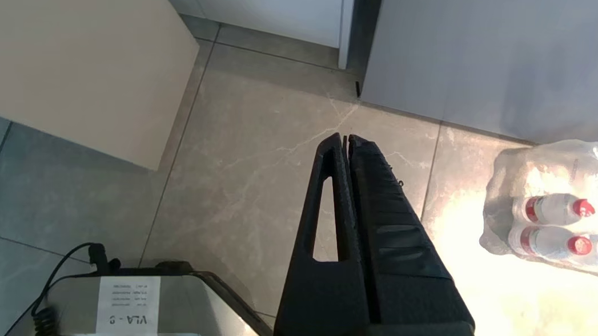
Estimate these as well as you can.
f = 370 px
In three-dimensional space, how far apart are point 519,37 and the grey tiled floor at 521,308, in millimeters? approx. 619 mm
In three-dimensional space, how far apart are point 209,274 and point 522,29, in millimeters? approx. 724 mm
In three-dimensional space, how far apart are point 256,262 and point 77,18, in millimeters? approx. 575 mm
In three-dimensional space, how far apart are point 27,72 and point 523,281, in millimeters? approx. 974 mm
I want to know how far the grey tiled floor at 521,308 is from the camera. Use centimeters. approx. 79.4 cm
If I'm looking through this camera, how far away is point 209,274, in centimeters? approx. 80.8 cm
